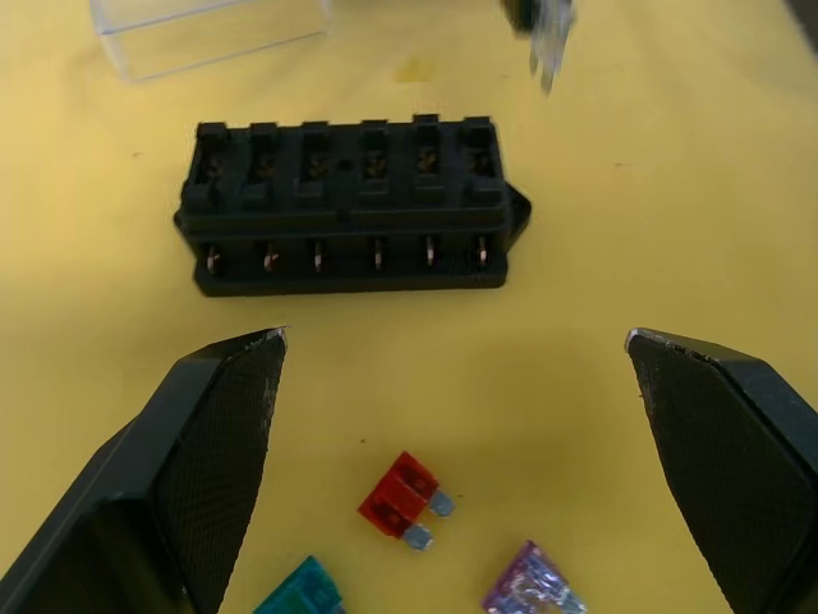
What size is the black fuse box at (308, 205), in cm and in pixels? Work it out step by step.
Physical span: about 11.1 cm
Edge pixels: (179, 210), (525, 199)
Span in pixels = sqrt((525 - 179)^2 + (210 - 199)^2) = 346 px
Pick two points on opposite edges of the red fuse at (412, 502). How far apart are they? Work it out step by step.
Physical span: about 1.8 cm
Edge pixels: (387, 534), (433, 477)
Span in pixels = sqrt((433 - 387)^2 + (534 - 477)^2) = 73 px
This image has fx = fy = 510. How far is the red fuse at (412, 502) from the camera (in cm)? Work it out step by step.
Depth = focal length * physical span / span in pixels = 510 * 1.8 / 73 = 12.6 cm
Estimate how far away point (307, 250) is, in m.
0.154
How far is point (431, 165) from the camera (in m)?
0.153
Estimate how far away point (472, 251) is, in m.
0.157
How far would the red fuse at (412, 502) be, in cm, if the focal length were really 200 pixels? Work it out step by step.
Depth = focal length * physical span / span in pixels = 200 * 1.8 / 73 = 4.9 cm
